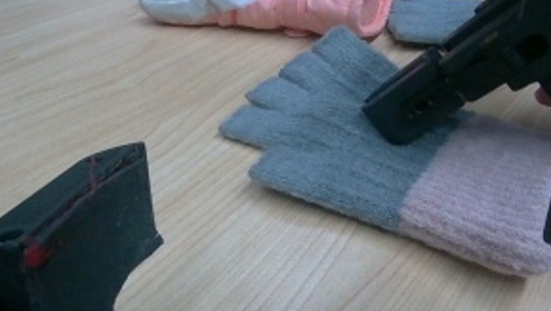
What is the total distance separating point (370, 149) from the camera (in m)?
0.180

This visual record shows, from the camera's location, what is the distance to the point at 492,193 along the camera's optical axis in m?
0.151

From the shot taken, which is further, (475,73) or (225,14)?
(225,14)

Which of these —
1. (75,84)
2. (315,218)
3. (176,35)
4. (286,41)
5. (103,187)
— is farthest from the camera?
(176,35)

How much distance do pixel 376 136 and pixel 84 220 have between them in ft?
0.457

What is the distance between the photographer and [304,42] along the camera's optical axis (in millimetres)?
292

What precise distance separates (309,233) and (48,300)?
10.8cm

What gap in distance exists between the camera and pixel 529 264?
128mm

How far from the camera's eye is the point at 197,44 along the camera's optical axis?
30.2 centimetres

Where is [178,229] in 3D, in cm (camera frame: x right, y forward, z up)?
(-3.8, 17.0, -3.0)

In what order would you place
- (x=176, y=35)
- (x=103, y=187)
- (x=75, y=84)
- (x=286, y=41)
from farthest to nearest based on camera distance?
1. (x=176, y=35)
2. (x=286, y=41)
3. (x=75, y=84)
4. (x=103, y=187)

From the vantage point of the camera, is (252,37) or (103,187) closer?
(103,187)

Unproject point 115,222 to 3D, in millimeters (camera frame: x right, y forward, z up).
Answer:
(-31, 82, -13)

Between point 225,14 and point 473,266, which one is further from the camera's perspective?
point 225,14

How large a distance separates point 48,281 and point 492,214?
135 mm

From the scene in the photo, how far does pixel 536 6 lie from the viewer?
0.118m

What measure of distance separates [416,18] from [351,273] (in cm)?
21.3

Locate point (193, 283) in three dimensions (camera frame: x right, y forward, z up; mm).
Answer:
(-29, 150, -45)

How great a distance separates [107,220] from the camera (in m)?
0.080

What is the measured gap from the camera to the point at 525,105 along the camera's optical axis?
21.6cm

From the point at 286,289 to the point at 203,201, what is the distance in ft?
0.186

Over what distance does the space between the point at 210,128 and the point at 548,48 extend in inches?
6.15

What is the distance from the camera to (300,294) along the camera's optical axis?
0.143 meters
